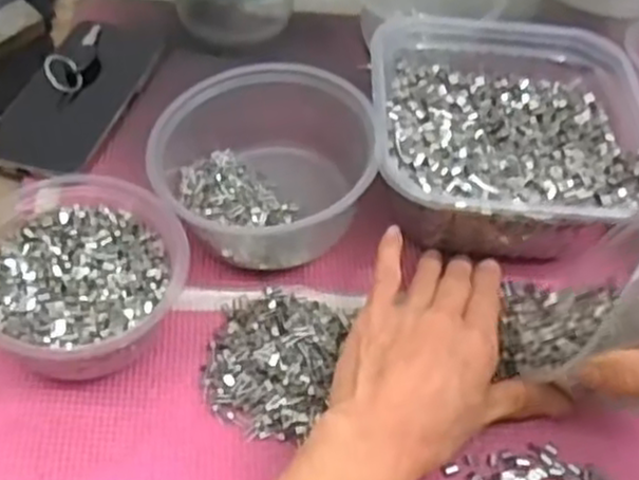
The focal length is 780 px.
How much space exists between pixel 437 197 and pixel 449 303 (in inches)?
2.36

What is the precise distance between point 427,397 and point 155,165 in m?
0.199

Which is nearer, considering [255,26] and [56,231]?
[56,231]

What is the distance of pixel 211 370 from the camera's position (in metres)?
0.428

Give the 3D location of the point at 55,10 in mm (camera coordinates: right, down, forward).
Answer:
(-221, -193, 643)

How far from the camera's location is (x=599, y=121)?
52.1 centimetres

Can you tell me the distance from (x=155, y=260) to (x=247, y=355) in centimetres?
7.3

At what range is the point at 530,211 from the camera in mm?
446

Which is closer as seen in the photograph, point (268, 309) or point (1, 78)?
point (268, 309)

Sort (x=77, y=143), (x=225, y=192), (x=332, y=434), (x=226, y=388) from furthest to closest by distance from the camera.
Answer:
(x=77, y=143), (x=225, y=192), (x=226, y=388), (x=332, y=434)

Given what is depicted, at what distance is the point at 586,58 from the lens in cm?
54.3

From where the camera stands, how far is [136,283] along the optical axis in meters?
0.410

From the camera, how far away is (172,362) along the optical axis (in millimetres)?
433

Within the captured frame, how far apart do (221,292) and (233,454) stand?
104 mm

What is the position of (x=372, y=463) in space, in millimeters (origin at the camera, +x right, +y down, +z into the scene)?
(24, 101, 354)

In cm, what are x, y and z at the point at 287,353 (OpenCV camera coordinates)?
(-1.7, 6.2, 42.5)

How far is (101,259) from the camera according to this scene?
424mm

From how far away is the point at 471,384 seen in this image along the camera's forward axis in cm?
39.4

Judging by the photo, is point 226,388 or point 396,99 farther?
point 396,99

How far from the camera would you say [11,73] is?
1.926 feet

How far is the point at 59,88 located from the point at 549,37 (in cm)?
34.8

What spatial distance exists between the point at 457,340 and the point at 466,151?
14.8 cm

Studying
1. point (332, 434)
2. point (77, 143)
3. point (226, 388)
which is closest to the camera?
point (332, 434)
